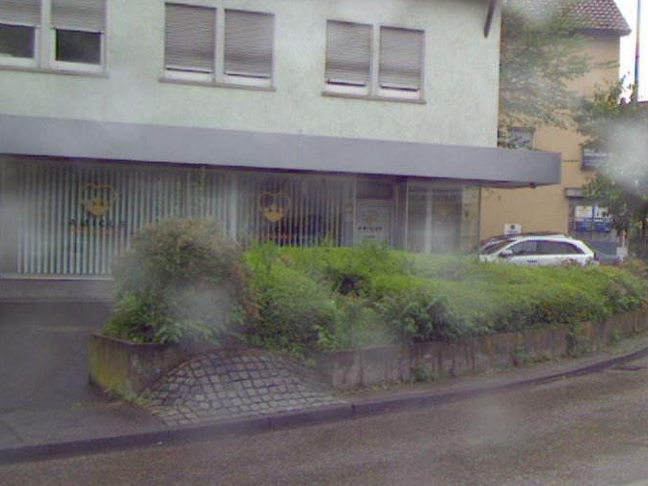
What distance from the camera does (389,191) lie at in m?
21.0

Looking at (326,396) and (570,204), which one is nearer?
(326,396)

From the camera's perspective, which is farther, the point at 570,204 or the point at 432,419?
the point at 570,204

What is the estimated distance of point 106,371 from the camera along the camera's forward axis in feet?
31.4

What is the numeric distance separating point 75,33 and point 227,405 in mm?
15323

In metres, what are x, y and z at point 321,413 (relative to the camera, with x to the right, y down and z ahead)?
(-0.01, 1.64, 9.51)

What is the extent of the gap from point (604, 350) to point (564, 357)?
38.6 inches

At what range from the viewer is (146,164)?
19413 mm

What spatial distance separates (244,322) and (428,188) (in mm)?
13797

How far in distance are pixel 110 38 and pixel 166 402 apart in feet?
37.2

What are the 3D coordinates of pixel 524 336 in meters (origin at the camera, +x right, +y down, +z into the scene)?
(2.73, 1.22, 12.73)

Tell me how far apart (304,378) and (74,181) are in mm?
10010

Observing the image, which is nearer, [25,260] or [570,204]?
[25,260]

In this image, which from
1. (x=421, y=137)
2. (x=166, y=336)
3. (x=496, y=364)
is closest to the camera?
(x=166, y=336)

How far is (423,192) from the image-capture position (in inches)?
806

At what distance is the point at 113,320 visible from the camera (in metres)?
9.88

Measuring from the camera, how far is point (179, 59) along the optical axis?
62.8 feet

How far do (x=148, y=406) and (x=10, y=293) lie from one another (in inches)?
395

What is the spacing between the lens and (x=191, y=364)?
9.38 m

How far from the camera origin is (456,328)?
11.6 m

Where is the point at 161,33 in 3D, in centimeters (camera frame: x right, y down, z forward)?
(-315, -395, 1905)

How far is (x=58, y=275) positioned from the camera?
18489 mm

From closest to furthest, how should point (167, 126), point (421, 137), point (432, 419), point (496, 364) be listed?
point (432, 419), point (496, 364), point (167, 126), point (421, 137)
